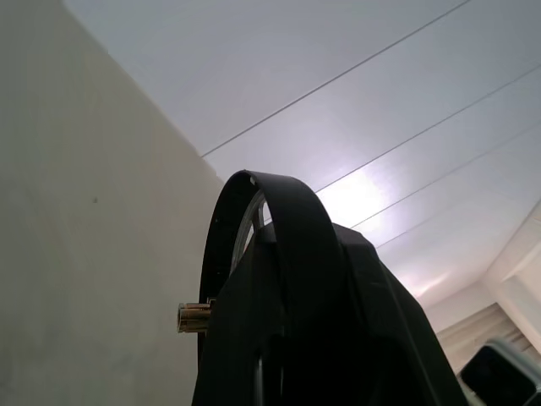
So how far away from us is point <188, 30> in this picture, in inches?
~23.8 in
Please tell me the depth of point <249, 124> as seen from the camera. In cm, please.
~82.8 cm
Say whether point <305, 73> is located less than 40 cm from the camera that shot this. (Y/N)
N
